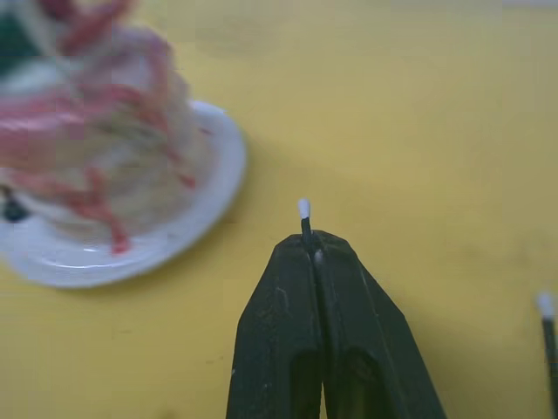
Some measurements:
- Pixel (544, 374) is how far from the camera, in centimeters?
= 11
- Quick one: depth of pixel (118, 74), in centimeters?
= 10
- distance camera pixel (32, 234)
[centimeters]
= 14
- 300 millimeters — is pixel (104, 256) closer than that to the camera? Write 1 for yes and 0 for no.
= 1
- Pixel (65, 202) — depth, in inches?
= 5
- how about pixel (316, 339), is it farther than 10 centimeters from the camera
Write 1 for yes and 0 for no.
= 0
